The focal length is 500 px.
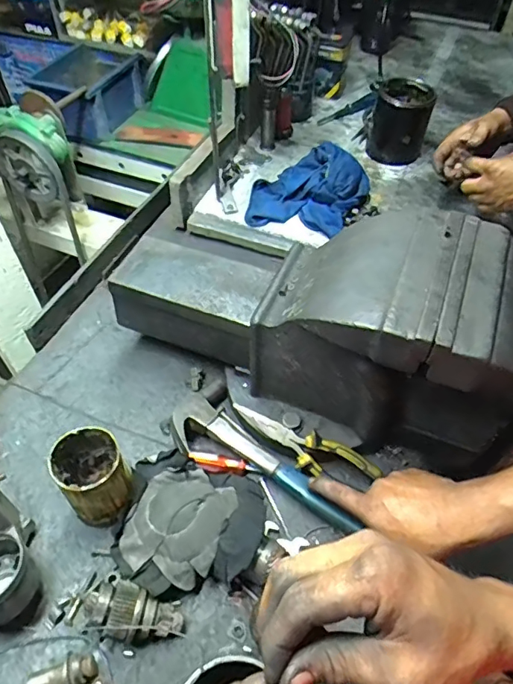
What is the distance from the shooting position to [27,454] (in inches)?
25.91

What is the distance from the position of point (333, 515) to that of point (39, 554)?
347mm

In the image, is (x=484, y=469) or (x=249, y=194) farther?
(x=249, y=194)

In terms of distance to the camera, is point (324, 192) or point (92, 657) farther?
point (324, 192)

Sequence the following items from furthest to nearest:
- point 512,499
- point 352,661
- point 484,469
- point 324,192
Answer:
point 324,192 > point 484,469 > point 512,499 > point 352,661

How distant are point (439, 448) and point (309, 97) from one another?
33.15 inches

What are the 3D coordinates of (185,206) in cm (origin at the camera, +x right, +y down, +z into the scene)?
(-13.3, -25.3, 92.3)

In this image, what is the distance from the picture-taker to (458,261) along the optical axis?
49.9 cm

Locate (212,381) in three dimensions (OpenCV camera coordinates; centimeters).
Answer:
(-6.3, 5.7, 71.1)

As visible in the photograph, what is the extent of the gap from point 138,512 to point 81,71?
1.297 meters

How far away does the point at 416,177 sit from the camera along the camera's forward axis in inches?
40.65

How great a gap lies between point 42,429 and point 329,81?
1.018 m

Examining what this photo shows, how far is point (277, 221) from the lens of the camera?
91.7cm

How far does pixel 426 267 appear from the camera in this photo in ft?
1.630

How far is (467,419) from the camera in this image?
1.924ft

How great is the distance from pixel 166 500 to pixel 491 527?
0.342 meters

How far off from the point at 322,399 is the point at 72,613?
369mm

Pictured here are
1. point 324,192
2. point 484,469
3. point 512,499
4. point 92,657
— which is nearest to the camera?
point 512,499

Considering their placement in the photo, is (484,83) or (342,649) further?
(484,83)

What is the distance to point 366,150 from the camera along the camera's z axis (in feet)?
3.551

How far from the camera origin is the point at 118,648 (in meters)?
0.522

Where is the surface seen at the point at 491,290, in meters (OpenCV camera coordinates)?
(0.226, -0.049, 0.477)

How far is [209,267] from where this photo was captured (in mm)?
668
